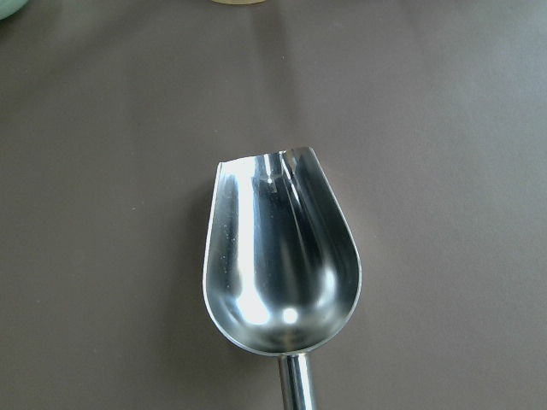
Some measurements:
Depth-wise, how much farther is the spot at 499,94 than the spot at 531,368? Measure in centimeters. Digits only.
4.6
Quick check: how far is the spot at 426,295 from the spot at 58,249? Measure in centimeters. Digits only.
27.5
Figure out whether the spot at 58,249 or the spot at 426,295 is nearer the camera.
spot at 426,295
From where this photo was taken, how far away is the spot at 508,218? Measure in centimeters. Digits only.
27.0
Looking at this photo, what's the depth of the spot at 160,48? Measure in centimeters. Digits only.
34.3
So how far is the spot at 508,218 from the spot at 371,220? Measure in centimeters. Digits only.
9.2
